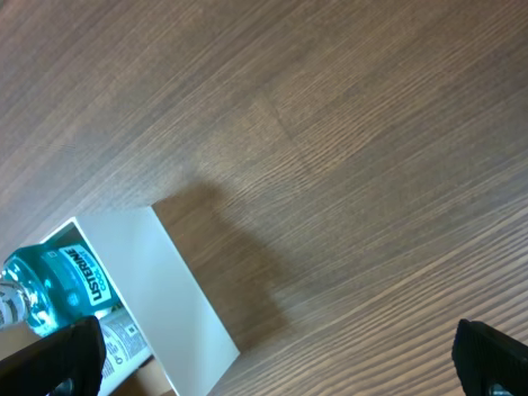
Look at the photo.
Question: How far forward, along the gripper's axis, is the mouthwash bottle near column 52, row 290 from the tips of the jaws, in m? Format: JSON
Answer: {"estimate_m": 0.145}

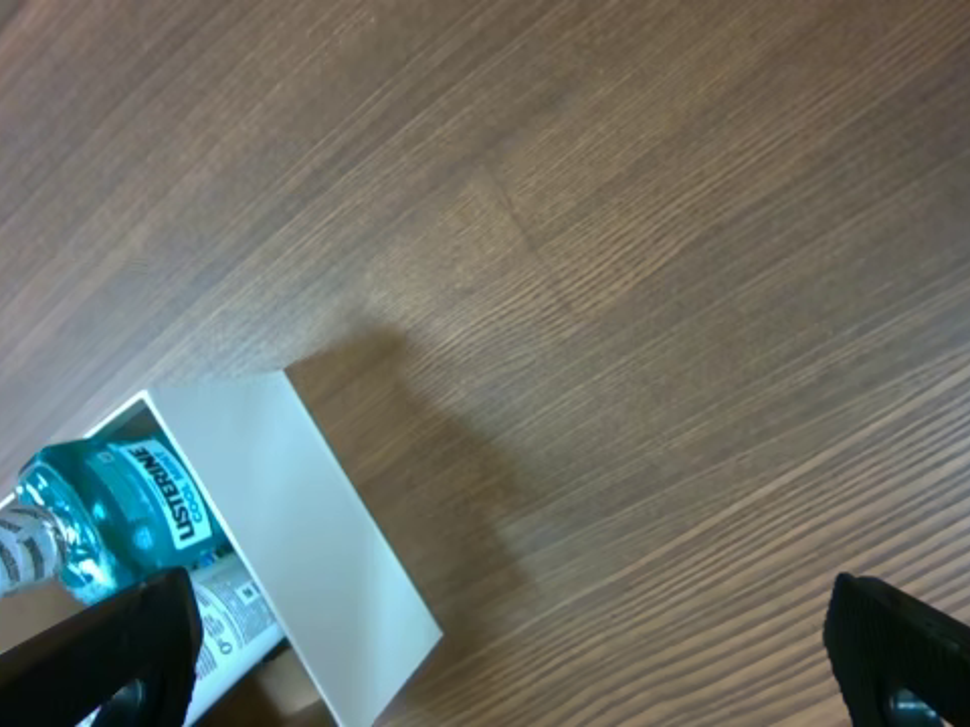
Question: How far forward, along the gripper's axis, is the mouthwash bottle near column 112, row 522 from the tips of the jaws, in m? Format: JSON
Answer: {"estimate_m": 0.147}

